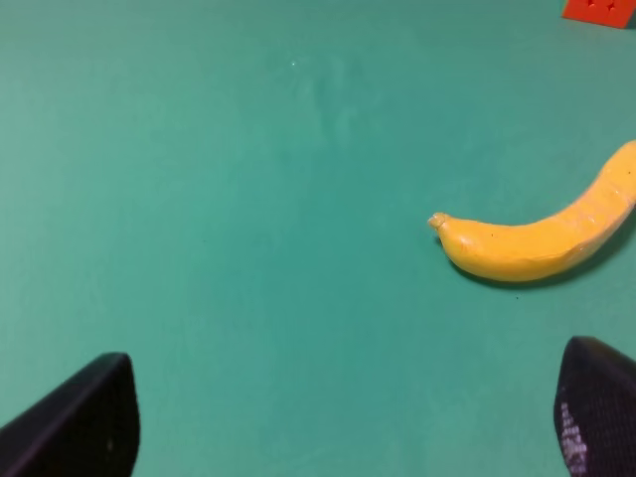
camera to the spot at (69, 134) distance pls
Use millimetres. No need to be exact.
Answer:
~452 millimetres
the depth at the spot at (544, 102) (millimetres)? No need to be exact.
Answer:
~485 millimetres
Of the spot at (92, 126) and the spot at (503, 438), which one is farther from the camera?
Answer:
the spot at (92, 126)
Determine whether the spot at (230, 187) or the spot at (246, 436) is closer to the camera.
Answer:
the spot at (246, 436)
Using depth, how far is the spot at (246, 436) from the spot at (69, 134) (millimetres)? No need to be exact.
Answer:
~262 millimetres
I want to know how far the spot at (499, 154) is from the camera. Use millimetres. No need to be exact.
Answer:
~454 millimetres
